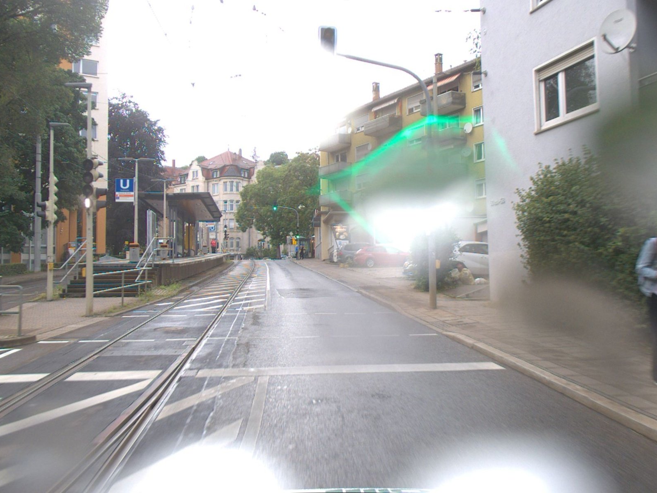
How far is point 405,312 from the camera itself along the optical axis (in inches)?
603

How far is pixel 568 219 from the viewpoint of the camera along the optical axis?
37.3ft

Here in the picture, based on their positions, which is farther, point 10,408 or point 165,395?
point 165,395

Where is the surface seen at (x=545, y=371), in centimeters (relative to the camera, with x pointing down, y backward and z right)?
(137, -759, 251)

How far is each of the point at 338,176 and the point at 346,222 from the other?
7689mm

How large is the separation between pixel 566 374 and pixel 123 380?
5.07 meters

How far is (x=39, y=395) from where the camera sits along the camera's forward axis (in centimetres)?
700

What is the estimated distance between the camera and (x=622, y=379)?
23.0 feet

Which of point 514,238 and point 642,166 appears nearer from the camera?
point 642,166

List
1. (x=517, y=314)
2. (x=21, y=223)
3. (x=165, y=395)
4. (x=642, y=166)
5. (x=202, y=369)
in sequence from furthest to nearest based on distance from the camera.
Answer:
(x=21, y=223) → (x=517, y=314) → (x=642, y=166) → (x=202, y=369) → (x=165, y=395)

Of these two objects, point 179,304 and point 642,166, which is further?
point 179,304

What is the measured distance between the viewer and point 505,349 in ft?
29.7

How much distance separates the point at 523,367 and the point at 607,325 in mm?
3186

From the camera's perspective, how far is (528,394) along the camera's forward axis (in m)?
6.78

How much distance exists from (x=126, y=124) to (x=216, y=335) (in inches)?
2896

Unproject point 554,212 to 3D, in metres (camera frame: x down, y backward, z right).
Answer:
(-0.57, -11.52, 3.95)

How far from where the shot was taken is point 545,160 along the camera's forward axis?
1498 cm

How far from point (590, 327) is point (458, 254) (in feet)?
42.7

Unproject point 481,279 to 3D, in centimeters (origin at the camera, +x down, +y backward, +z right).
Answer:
(107, -2219, 515)

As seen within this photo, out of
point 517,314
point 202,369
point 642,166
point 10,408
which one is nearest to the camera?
point 10,408

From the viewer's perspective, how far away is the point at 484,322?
1236 cm

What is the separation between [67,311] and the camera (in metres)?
16.5

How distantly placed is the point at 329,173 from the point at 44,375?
197 feet
